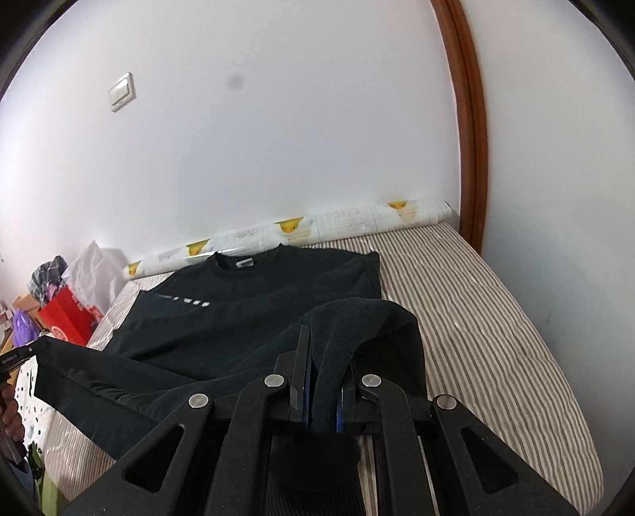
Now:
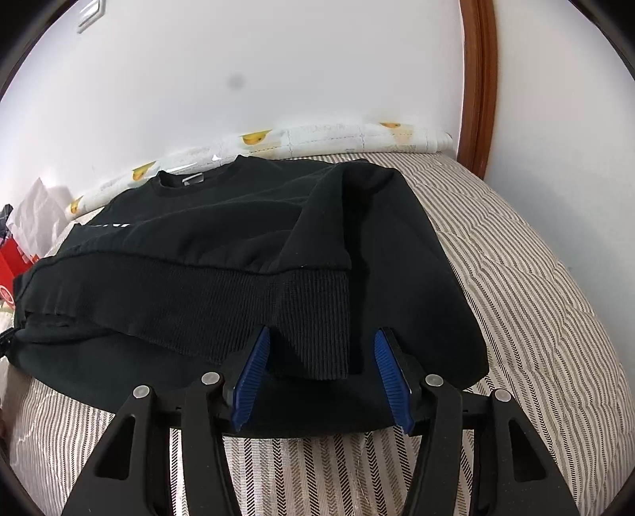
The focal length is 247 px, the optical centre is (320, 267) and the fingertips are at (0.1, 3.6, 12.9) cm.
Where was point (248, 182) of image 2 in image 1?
[290, 271]
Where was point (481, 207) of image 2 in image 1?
[464, 281]
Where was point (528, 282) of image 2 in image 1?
[487, 342]
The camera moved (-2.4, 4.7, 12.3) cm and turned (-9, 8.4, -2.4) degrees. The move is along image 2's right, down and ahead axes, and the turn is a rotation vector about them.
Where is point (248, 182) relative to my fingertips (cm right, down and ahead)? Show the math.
In image 1: (290, 271)
Lens distortion: too large to triangulate
Depth by eye: about 29.8 cm
Right of the camera: about -9.5 cm
Down from the camera: about -11.1 cm
Offset = (right, down, depth) - fingertips = (-9.5, -11.1, 29.8) - (0.1, 3.6, 12.9) = (-9.6, -14.7, 16.9) cm
Between the fingers? no
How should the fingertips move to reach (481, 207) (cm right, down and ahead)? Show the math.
In image 1: (464, 281)
Lens distortion: too large to triangulate
Depth by eye: about 25.5 cm
Right of the camera: about 20.2 cm
Down from the camera: about -7.6 cm
Offset = (right, down, depth) - fingertips = (20.2, -7.6, 25.5) - (0.1, 3.6, 12.9) = (20.1, -11.2, 12.6) cm
Between the fingers? no
